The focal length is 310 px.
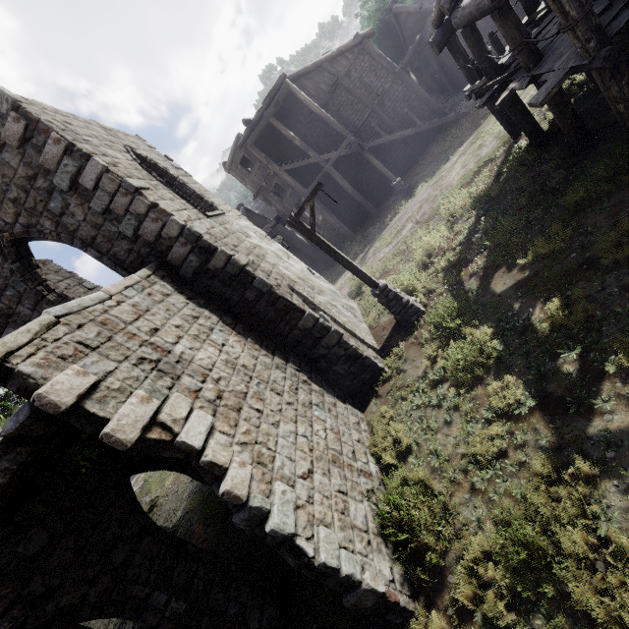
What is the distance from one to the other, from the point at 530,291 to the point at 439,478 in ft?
15.5

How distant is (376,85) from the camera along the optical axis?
21.6 metres

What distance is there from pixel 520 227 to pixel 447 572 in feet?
28.4

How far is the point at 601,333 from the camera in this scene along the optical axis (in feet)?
18.0

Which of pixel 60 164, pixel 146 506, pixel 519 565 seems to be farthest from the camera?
pixel 146 506

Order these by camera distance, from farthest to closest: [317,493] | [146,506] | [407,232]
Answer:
[146,506] > [407,232] > [317,493]

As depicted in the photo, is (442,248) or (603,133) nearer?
(603,133)

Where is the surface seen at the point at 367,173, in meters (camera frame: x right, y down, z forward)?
(3.98, -10.68, 23.81)

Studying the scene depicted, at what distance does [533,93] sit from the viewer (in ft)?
44.4

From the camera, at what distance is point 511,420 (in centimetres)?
591

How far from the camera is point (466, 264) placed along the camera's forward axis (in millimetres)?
10328

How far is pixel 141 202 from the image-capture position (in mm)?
7547

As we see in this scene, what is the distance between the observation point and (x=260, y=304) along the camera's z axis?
8570 millimetres

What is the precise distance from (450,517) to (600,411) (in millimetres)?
2978

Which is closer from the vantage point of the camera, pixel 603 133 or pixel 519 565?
pixel 519 565

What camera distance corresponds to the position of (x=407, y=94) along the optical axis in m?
21.7

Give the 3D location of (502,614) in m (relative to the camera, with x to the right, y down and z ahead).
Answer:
(2.56, 4.08, 4.27)

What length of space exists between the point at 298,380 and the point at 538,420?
5.04 meters

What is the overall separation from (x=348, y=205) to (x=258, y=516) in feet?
77.3

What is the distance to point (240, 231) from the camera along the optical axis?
10898mm

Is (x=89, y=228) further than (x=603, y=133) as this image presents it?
No

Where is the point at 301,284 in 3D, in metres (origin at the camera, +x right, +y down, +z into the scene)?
(-0.45, -1.01, 10.64)

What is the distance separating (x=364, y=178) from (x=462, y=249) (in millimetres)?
15590
